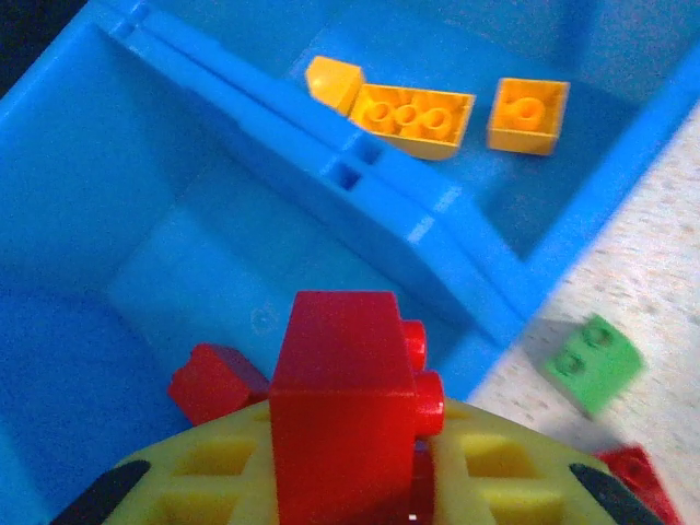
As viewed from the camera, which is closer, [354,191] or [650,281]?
[354,191]

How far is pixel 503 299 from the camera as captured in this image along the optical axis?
146mm

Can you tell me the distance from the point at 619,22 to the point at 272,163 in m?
0.168

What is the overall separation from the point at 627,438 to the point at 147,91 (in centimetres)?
29.1

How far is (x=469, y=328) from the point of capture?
16.3 centimetres

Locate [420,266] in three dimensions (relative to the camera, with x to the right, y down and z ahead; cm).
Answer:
(2.2, 0.1, 13.5)

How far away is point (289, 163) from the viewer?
14.4 centimetres

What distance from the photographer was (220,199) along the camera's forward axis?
0.281m

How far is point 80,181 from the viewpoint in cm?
23.8

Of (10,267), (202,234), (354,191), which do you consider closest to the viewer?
(354,191)

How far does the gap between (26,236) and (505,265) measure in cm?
24.9

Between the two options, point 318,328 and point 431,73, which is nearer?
point 318,328

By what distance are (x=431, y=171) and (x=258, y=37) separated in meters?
0.198

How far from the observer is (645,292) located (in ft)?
0.648

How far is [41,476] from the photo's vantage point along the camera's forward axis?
5.50 inches

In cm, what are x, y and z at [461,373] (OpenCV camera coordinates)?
(4.2, 4.2, 16.0)

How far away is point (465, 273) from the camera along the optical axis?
0.133 meters
